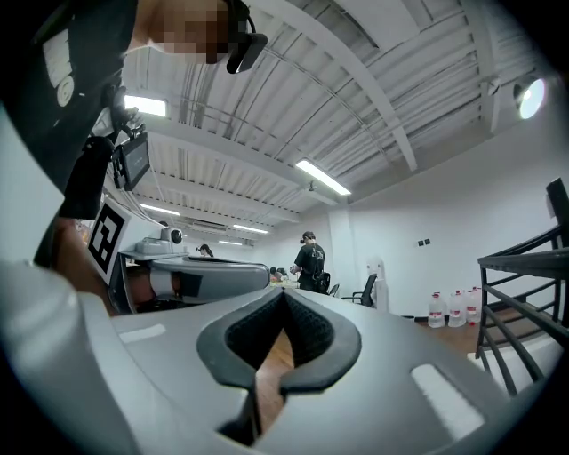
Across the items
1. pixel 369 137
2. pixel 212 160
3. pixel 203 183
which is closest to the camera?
pixel 369 137

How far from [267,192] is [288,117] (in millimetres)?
1776

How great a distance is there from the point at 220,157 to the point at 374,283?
302.3 centimetres

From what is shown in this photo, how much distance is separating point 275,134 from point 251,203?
190.4 cm

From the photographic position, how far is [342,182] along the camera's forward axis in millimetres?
2625

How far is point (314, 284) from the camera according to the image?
155.3 cm

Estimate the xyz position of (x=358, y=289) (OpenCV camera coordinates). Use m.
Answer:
(1.429, 1.267, 2.207)

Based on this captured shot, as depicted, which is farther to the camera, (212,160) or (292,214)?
(292,214)

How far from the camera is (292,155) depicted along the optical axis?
2.040 metres

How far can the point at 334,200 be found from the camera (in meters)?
2.777

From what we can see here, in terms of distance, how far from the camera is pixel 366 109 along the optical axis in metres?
1.217

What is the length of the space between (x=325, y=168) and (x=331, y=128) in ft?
2.617

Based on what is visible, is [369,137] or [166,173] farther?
[166,173]

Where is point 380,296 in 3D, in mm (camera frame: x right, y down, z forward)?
(1541, 1177, 1713)

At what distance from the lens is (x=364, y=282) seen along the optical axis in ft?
7.153

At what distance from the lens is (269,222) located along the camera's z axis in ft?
15.882

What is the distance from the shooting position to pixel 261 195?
10.326 ft

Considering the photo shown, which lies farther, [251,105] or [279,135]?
[279,135]

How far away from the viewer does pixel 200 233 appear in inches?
170.11

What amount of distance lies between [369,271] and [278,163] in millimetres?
2385

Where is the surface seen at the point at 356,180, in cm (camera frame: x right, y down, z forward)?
(151.2, -88.6, 253.6)

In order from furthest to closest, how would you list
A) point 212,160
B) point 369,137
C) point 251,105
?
point 212,160 > point 369,137 > point 251,105

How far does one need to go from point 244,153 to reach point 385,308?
332.1cm
